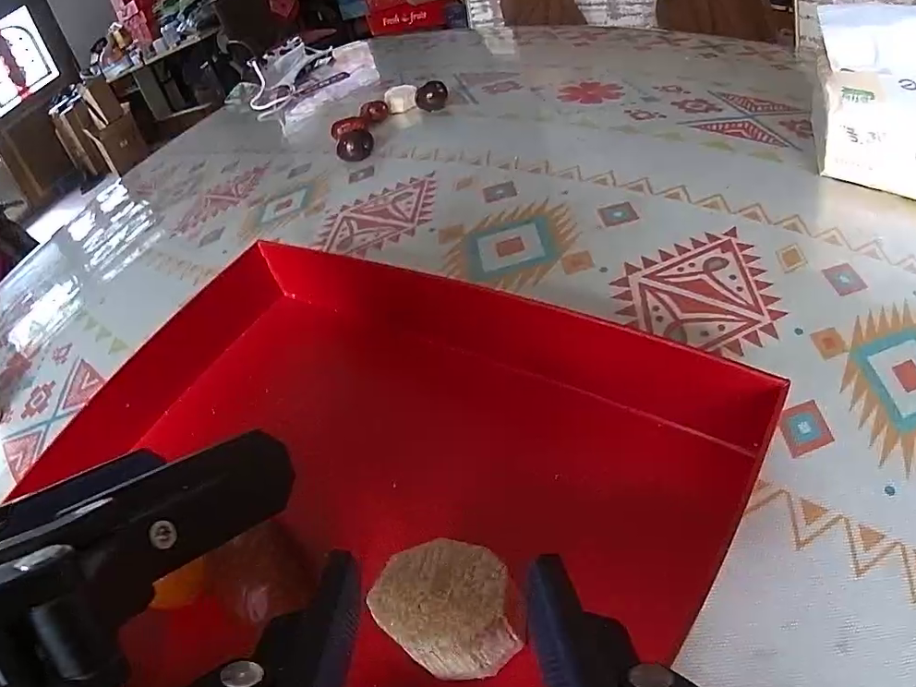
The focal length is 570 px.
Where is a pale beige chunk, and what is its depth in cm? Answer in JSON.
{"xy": [445, 597], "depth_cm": 12.9}
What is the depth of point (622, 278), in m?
0.223
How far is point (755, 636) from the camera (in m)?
0.125
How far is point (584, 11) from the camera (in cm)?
64.1
